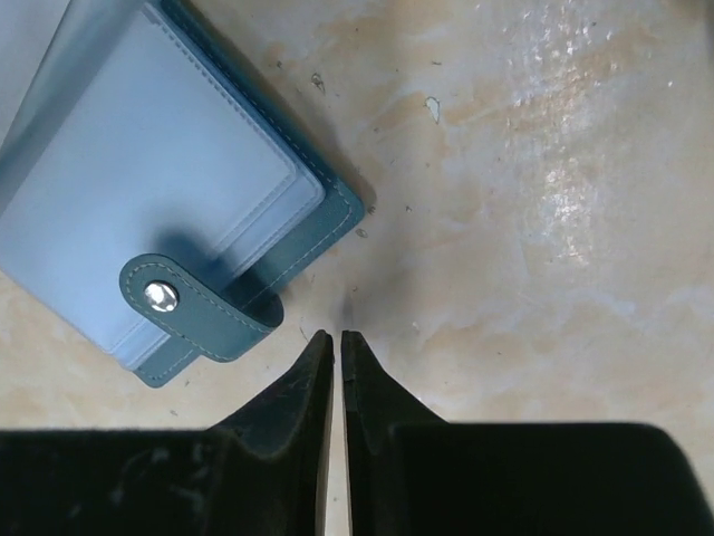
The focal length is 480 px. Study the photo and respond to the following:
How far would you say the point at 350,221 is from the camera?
0.133 meters

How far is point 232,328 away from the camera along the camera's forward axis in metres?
0.137

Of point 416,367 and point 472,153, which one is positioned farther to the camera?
point 416,367

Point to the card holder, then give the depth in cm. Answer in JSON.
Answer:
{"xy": [157, 223], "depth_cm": 13.4}

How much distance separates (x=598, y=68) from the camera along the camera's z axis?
0.376 feet

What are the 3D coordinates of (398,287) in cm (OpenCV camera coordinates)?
(1.3, 0.6, 14.7)

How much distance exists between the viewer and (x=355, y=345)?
125mm

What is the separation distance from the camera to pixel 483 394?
16.1 cm

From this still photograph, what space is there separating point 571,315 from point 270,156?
0.098 metres

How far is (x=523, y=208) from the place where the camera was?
132 millimetres

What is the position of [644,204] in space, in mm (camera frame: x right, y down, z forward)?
(76, -17, 127)

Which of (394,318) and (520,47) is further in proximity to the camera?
(394,318)

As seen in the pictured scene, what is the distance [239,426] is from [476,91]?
0.311 feet

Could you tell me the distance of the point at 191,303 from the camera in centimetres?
13.2

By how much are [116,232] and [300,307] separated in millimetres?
58

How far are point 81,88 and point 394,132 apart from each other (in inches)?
3.14

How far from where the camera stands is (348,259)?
145 mm

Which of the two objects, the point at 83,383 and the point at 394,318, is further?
the point at 83,383
